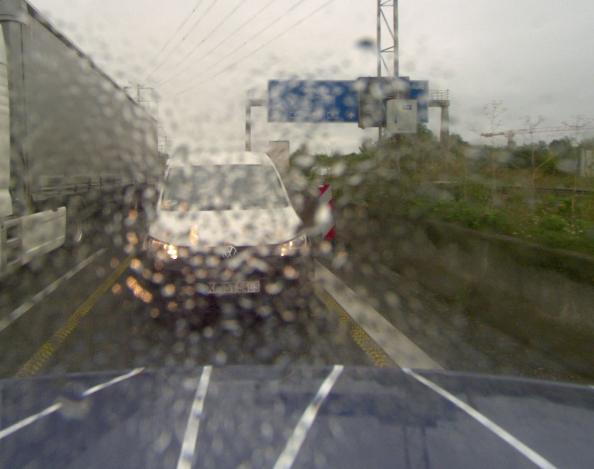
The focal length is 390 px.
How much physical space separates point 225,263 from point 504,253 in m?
2.75

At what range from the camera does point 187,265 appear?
3.48 metres

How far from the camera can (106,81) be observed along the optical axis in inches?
330

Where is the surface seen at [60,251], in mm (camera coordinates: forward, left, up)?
(5945, 3991, -345)

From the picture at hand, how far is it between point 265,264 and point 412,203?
126 inches

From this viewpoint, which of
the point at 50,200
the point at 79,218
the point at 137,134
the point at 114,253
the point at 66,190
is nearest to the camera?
the point at 50,200

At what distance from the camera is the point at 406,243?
5863mm

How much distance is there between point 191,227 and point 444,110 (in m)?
43.3

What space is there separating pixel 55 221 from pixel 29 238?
3.02 ft

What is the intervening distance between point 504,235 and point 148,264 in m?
3.75

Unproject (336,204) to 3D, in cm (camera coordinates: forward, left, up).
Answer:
(926, -78, 71)

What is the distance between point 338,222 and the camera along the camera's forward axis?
27.4 feet

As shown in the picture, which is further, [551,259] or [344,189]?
[344,189]

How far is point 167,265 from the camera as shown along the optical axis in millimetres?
3430

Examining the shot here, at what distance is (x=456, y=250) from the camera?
4786 millimetres

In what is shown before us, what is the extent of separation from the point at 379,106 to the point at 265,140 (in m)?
15.5

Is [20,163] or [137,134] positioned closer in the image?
[20,163]

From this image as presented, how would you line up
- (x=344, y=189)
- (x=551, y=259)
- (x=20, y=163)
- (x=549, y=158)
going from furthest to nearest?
1. (x=549, y=158)
2. (x=344, y=189)
3. (x=20, y=163)
4. (x=551, y=259)

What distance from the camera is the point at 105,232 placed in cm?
976

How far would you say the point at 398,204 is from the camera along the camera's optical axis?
20.5 ft

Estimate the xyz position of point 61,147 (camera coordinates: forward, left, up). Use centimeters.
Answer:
(586, 406, 145)

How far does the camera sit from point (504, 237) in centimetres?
477
